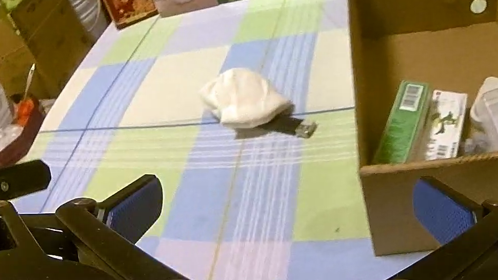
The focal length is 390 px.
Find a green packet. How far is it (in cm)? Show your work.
Pixel: (410, 112)
Edge pixels: (387, 119), (420, 131)
Size in the image = √((420 − 387)² + (131 − 119)²) = 35 px
Real size ≈ 3.3 cm
Depth = focal length × real size / size in the image = 390 × 3.3 / 35 = 36.8 cm
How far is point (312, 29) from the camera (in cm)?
61.5
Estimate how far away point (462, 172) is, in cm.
22.3
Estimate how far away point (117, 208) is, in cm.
9.0
